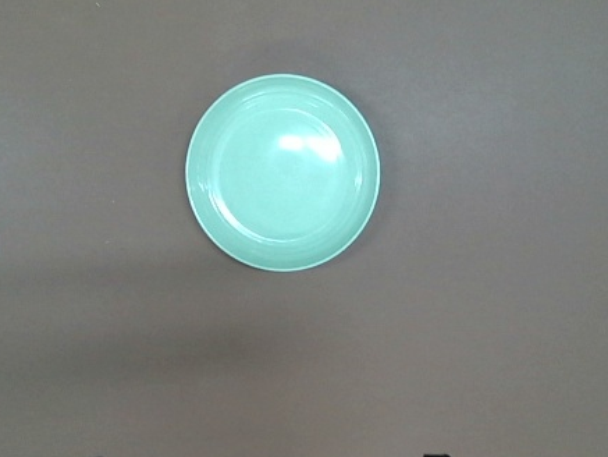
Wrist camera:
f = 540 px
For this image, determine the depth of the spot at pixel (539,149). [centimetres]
56.8
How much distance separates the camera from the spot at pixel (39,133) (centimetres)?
57.5
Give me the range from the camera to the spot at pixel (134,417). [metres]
0.599
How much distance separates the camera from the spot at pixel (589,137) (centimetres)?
56.6
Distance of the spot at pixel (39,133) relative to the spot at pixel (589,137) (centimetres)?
57.6
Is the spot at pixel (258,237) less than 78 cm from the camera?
yes
